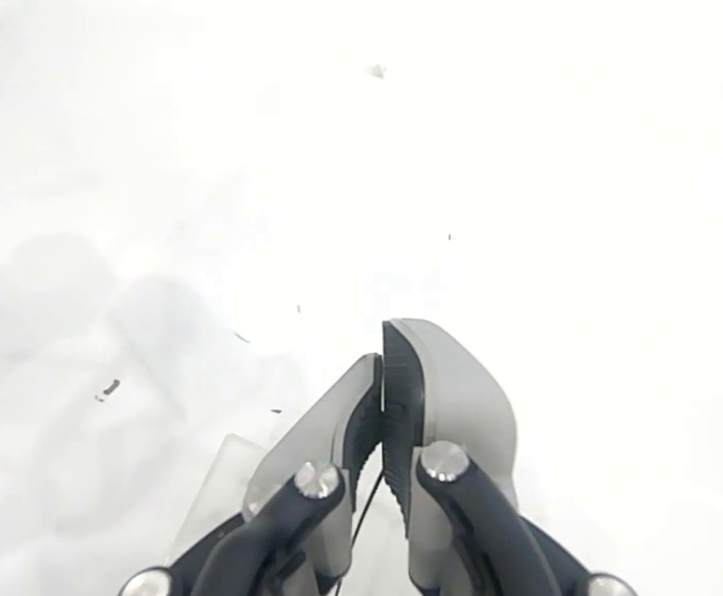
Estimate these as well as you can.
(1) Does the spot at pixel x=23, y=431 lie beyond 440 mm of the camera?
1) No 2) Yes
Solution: 1
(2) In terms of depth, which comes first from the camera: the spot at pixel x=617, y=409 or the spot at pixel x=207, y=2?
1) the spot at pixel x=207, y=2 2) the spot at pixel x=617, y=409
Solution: 2
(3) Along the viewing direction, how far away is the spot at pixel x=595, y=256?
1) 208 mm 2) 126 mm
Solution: 1
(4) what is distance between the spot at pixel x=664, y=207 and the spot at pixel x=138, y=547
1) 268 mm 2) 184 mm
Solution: 1
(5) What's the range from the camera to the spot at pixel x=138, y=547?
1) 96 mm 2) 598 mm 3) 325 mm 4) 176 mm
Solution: 4
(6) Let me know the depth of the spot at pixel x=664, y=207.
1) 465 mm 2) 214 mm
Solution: 2
